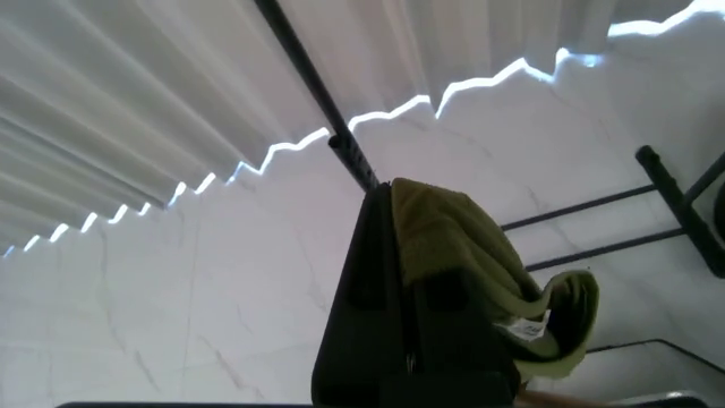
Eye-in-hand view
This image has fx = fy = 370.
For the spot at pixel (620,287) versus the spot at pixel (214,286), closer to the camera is the spot at pixel (620,287).
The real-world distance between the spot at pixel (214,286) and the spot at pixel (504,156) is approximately 1.18 meters.
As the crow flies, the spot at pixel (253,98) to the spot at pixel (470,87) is 0.82 meters.
